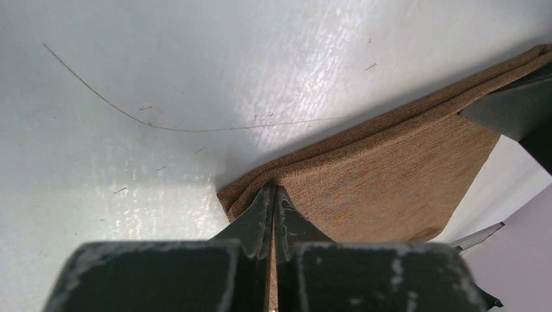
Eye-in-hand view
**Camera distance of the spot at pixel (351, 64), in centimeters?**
12.0cm.

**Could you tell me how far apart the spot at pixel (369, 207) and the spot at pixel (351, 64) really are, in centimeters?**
13.9cm.

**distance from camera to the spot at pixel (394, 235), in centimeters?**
31.1cm.

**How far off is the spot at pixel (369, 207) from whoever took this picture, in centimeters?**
22.6cm.

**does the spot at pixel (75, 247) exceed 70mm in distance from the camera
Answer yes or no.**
Yes.

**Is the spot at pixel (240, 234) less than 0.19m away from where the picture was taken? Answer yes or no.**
Yes.

